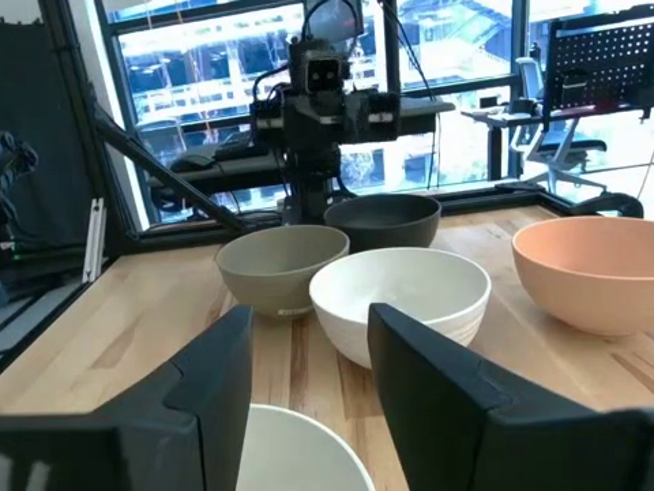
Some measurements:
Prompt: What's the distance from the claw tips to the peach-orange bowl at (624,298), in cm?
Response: 34.9 cm

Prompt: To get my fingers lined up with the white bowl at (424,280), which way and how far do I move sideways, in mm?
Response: 135 mm right

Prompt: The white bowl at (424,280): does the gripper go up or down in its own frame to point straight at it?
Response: down

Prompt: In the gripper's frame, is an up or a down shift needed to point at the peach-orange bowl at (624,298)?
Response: down

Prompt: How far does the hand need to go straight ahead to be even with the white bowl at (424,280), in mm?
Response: 295 mm

